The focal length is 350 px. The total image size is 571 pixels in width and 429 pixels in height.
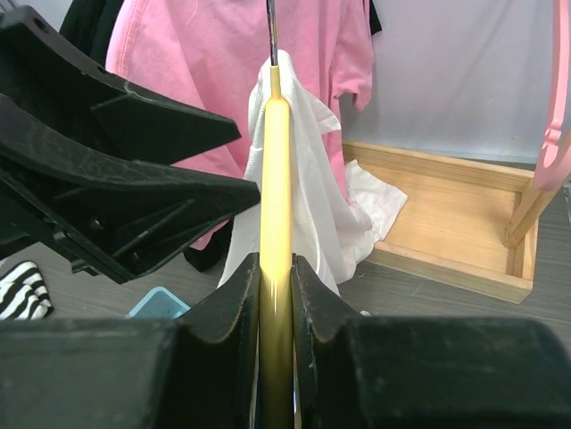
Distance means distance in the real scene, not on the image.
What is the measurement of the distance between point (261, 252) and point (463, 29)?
616 millimetres

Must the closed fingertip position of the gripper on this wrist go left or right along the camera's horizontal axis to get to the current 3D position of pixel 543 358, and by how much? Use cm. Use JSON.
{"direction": "right", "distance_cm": 2.6}

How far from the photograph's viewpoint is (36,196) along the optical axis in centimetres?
12.5

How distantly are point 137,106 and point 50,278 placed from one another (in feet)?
2.29

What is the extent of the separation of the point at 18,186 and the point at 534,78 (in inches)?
28.94

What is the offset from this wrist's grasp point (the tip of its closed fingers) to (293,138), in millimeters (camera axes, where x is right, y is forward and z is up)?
(8, 20, 56)

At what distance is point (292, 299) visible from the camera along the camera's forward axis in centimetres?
11.8

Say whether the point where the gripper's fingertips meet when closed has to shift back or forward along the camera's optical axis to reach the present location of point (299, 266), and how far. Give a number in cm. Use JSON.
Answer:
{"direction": "back", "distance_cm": 2.5}

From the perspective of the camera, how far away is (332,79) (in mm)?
550

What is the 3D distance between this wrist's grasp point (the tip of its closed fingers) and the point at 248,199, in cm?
5.0

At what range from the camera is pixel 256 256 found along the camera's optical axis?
137mm

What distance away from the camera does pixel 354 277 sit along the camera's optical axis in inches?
24.01

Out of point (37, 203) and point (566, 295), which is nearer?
point (37, 203)

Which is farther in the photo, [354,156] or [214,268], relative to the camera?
[354,156]

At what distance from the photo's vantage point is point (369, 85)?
610 mm

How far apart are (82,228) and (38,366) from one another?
0.13 m

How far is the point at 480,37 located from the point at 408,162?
23.8cm

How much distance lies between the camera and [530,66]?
0.57 m

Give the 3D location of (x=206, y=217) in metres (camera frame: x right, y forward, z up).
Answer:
(-0.039, 0.186, 0.000)

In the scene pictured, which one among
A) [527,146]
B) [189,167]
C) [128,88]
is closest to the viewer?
[128,88]

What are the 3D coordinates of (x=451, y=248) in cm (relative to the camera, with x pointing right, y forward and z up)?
(29.7, 60.5, -5.1)

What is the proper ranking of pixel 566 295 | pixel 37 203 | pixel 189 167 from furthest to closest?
pixel 566 295 > pixel 189 167 > pixel 37 203

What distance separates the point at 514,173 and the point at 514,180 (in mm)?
15

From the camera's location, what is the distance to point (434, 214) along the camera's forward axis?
64.9 centimetres

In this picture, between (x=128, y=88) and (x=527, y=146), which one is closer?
(x=128, y=88)

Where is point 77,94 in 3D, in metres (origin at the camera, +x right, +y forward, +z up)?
(-0.103, 0.175, 0.063)

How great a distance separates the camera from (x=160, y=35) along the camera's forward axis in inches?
13.40
